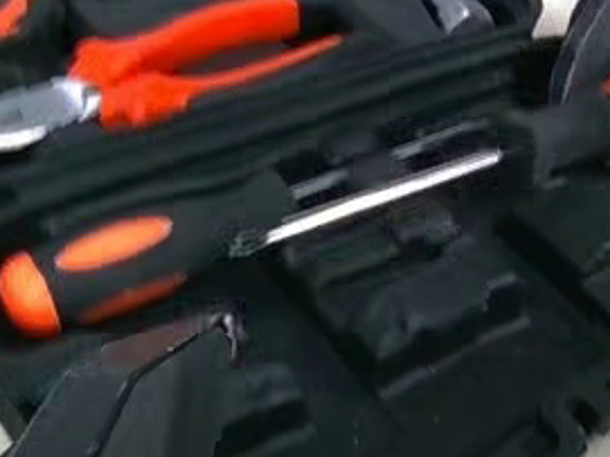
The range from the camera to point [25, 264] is 23.6 cm.
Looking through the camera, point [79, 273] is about 23.3 cm away.
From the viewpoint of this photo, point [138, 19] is 32.0 cm away.
